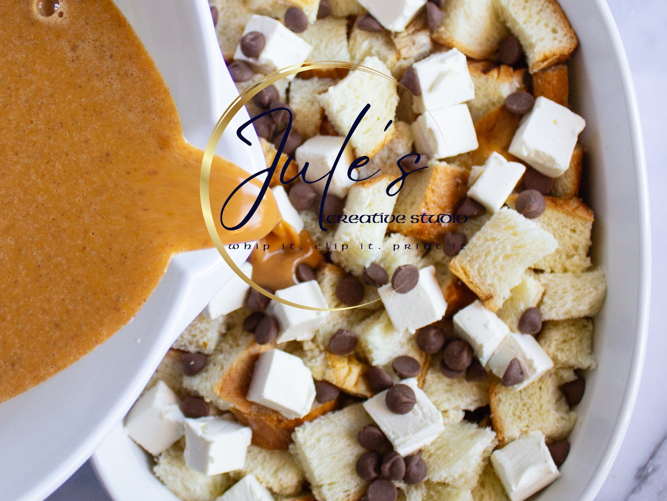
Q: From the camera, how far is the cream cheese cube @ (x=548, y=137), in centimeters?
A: roughly 35.9 centimetres
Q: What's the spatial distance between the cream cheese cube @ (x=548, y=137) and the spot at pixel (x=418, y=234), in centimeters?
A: roughly 5.6 centimetres
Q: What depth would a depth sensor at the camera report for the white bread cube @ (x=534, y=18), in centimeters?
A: roughly 36.9 centimetres
